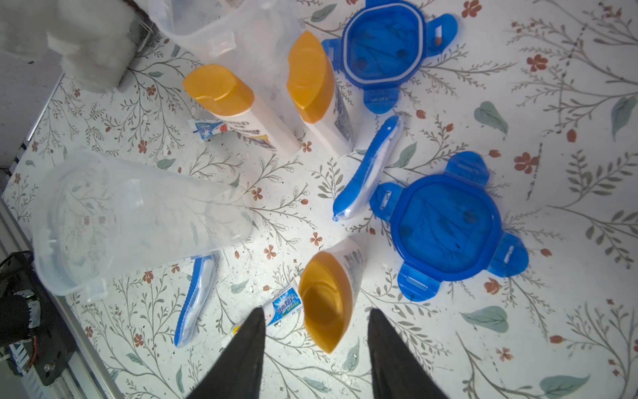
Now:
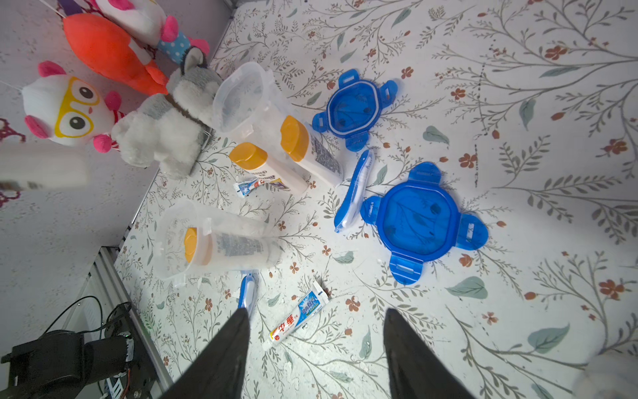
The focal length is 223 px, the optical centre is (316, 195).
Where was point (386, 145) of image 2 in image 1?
[420, 113]
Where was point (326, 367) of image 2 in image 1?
[299, 372]
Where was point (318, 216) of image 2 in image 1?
[310, 192]
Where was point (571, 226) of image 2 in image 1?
[627, 272]
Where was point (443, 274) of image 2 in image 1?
[461, 296]
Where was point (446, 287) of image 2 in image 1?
[461, 311]
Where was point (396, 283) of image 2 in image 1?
[401, 296]
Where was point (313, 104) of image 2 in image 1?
[322, 22]
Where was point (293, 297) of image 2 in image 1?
[265, 288]
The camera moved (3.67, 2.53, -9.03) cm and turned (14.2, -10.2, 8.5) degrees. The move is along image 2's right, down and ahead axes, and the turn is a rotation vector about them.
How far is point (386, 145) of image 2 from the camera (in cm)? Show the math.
In image 1: (420, 113)
Lens distortion: small
Corrected for the turn = (420, 113) rotated by (-14.2, 10.2, -8.5) degrees = (454, 149)
Shift in x = 454 - 386 = 68 px
Pixels from centre = 454 - 316 = 138 px
Depth = (focal length · move right - pixels from centre · move ahead) / shift = (223 · 3.67 - 138 · (-9.03)) / 68 = (818.41 - (-1246.14)) / 68 = 2064.55 / 68 = 30.4 cm
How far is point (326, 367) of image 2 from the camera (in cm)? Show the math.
In image 1: (299, 372)
Lens distortion: small, but non-square pixels can throw off triangulation
Depth by eye ≈ 26.6 cm
